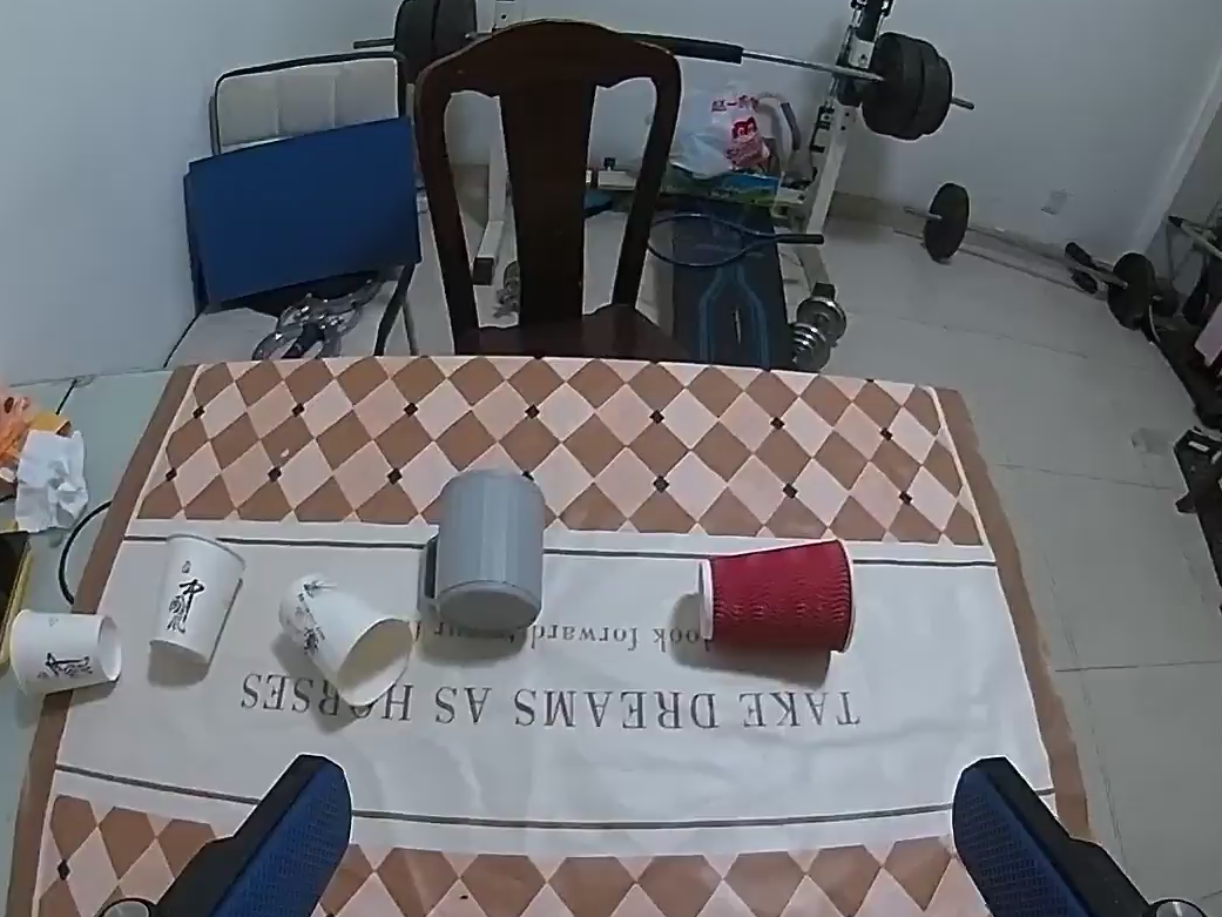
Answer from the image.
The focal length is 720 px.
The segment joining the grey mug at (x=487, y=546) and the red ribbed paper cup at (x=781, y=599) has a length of 21 centimetres.
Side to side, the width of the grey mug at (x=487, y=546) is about 8 centimetres.
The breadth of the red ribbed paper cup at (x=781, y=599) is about 8 centimetres.
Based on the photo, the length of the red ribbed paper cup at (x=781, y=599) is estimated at 11 centimetres.
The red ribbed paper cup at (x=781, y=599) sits 50 centimetres from the camera.
